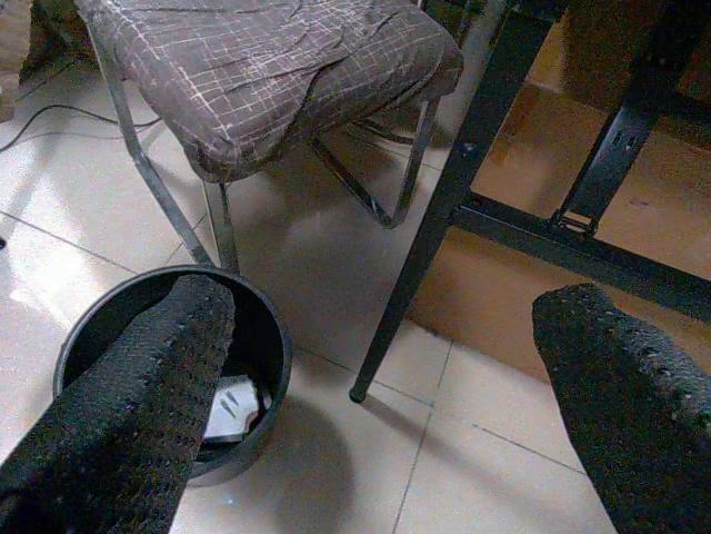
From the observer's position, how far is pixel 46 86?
1.031 m

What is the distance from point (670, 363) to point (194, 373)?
76 millimetres

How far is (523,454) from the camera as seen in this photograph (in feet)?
2.386

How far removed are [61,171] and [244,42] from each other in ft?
1.984

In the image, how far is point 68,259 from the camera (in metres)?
0.826

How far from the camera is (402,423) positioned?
2.413ft

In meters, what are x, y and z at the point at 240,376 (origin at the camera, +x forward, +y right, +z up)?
(0.700, -0.176, -0.176)

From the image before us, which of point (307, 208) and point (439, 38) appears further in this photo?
point (307, 208)

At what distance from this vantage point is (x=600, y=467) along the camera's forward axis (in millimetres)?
79

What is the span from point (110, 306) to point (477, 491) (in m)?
0.587

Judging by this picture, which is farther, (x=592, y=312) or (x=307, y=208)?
(x=307, y=208)

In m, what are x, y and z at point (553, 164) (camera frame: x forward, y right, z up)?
(0.454, 0.203, 0.100)

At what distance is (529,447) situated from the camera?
73.3cm

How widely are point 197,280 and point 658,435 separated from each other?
0.275 feet

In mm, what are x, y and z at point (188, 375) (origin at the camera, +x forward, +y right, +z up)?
(77, -28, -19)

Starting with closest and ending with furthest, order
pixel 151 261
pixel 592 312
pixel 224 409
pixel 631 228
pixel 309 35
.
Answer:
pixel 592 312, pixel 631 228, pixel 309 35, pixel 224 409, pixel 151 261

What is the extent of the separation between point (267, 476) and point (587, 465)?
26.66 inches

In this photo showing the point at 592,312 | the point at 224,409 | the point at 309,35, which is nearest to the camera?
the point at 592,312

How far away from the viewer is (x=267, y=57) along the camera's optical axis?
0.525 meters

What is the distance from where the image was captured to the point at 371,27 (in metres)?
0.581

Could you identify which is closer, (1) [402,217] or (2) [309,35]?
(2) [309,35]

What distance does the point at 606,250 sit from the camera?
35.0 cm

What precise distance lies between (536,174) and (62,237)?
0.831 metres
